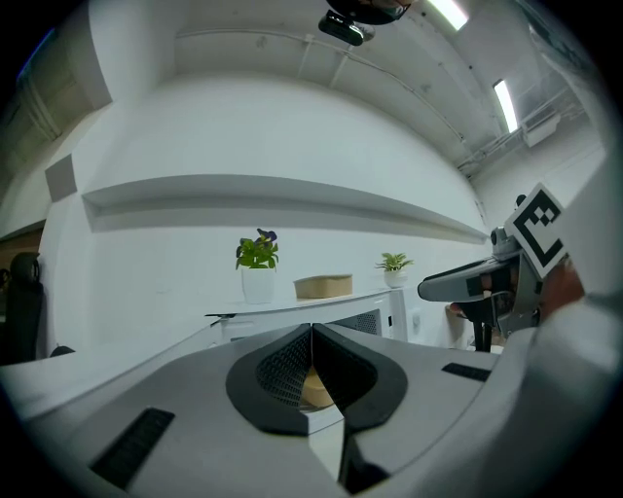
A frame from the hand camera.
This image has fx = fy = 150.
the surface at [391, 299] or the surface at [174, 276] nearer camera:
surface at [391, 299]
distance from camera to the surface at [284, 271] (meters):
0.65
the surface at [230, 276] or the surface at [358, 354] farther away:
surface at [230, 276]
farther item, the surface at [382, 186] vs the surface at [445, 240]:
surface at [445, 240]
